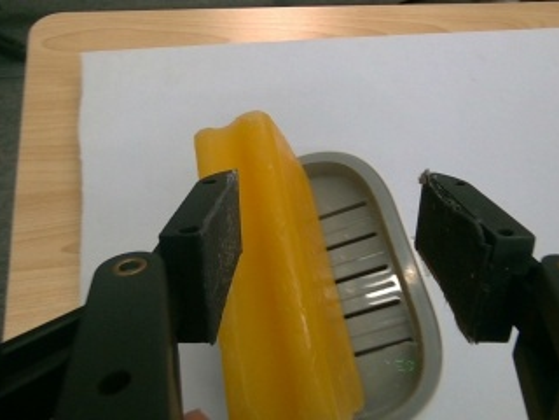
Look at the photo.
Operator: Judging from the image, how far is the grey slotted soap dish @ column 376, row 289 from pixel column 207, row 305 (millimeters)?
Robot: Around 109 millimetres.
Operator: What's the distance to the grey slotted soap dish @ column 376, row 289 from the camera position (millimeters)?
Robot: About 173 millimetres from the camera.
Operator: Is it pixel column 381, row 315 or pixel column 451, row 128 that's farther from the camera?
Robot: pixel column 451, row 128
